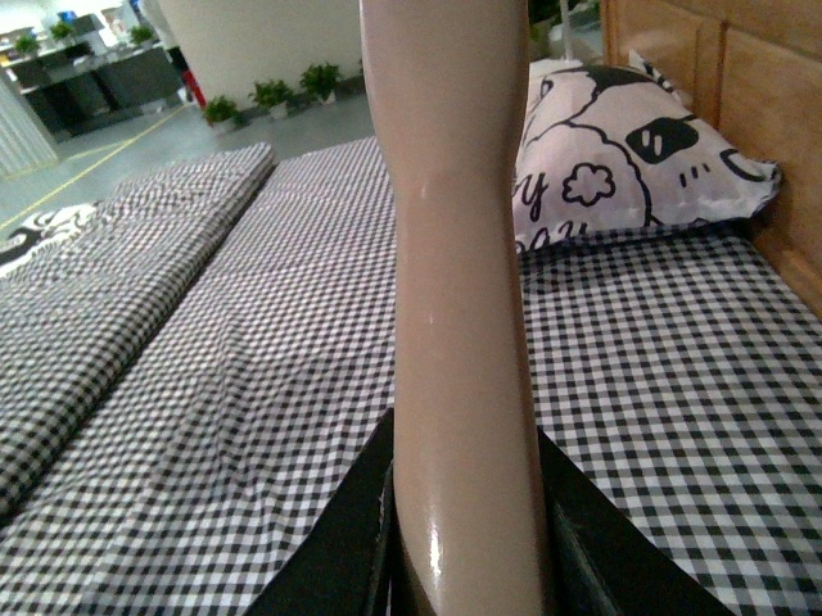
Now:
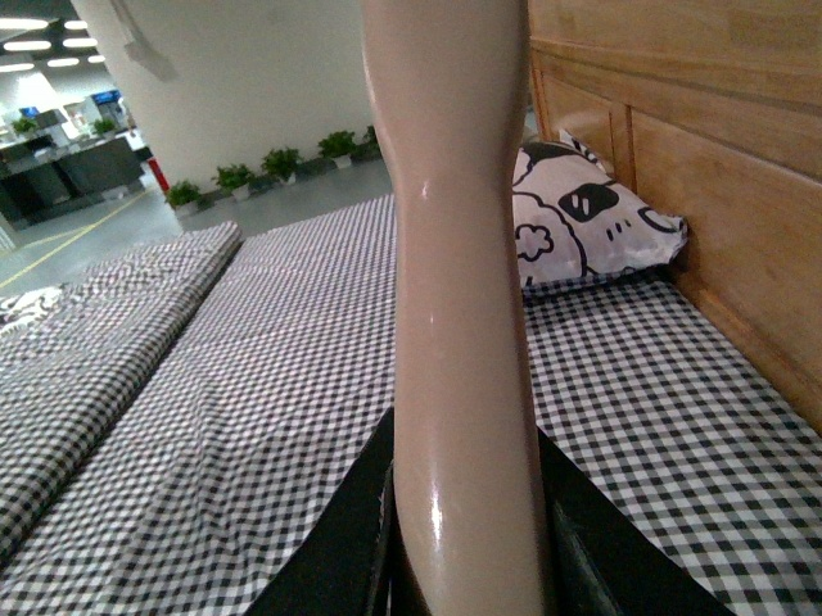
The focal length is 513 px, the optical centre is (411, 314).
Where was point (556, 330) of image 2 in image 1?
[608, 285]
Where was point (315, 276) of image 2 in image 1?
[349, 207]
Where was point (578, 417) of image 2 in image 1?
[627, 387]
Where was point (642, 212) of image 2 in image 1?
[725, 155]
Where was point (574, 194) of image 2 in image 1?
[645, 130]
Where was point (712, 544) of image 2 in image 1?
[774, 552]
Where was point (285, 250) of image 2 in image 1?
[319, 177]
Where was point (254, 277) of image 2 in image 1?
[286, 205]
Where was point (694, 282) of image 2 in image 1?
[777, 241]
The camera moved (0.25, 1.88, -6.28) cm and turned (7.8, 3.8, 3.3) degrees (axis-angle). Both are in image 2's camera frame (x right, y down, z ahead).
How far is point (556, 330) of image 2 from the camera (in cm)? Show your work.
In image 1: (608, 285)
Lens distortion: small
With the camera's turn undone = (608, 285) rotated by (-7.8, -3.8, -3.3) degrees = (570, 345)
Shift in y = 345 - 330 = 15 px
Pixels from centre = 345 - 314 = 31 px
Depth = (focal length * move down - pixels from centre * move ahead) / shift = (513 * 1.88 - 31 * (-6.28)) / 15 = (964.44 - (-194.68)) / 15 = 1159.12 / 15 = 77.3 cm
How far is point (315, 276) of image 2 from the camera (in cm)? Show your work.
In image 1: (349, 207)
Lens distortion: small
With the camera's turn undone = (349, 207) rotated by (-7.8, -3.8, -3.3) degrees = (312, 282)
Shift in y = 282 - 276 = 6 px, too small to triangulate
Depth ≈ 126.7 cm
